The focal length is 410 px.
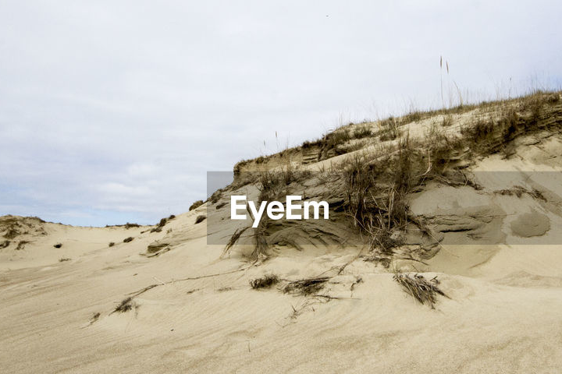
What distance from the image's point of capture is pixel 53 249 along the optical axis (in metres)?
17.6

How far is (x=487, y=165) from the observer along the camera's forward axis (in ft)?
26.5

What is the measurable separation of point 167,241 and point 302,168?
11.9 ft

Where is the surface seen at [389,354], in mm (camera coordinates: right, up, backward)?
(907, -1403, -3226)

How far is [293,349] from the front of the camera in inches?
141

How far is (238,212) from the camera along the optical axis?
9240 mm

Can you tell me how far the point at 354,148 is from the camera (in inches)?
411

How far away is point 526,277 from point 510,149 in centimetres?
404

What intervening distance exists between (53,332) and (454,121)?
8.99 metres

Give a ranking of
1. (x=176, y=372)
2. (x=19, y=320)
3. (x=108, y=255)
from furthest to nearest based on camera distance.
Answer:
1. (x=108, y=255)
2. (x=19, y=320)
3. (x=176, y=372)

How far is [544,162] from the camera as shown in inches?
320

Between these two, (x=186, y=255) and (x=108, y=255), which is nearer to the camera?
(x=186, y=255)

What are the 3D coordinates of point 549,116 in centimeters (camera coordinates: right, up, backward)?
(642, 170, -884)

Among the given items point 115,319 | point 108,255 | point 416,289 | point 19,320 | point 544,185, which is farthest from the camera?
point 108,255

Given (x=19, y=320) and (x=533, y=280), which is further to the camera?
(x=19, y=320)

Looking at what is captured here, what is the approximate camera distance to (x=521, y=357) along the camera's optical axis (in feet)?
9.19

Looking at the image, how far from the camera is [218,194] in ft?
38.4

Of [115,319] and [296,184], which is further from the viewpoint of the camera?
[296,184]

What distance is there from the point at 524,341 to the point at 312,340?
1.85 meters

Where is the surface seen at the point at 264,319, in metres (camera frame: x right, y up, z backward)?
(-0.14, -1.42, -4.41)

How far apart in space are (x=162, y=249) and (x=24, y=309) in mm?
3141

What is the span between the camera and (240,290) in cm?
540

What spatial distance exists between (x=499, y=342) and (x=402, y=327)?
902mm
